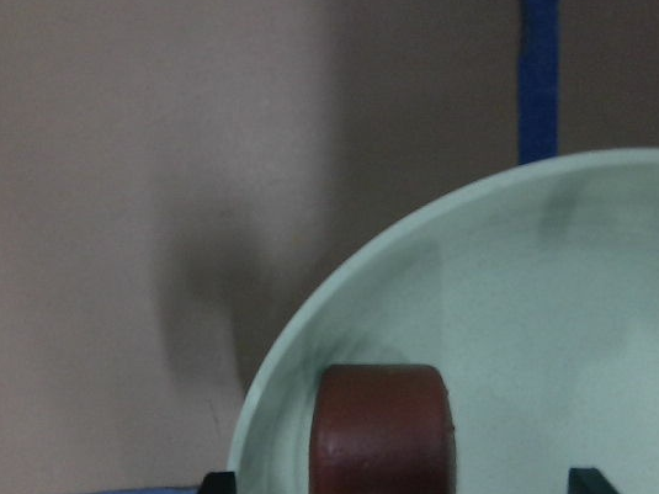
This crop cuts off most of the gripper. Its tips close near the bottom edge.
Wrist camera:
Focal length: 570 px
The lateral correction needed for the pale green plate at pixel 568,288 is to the right.
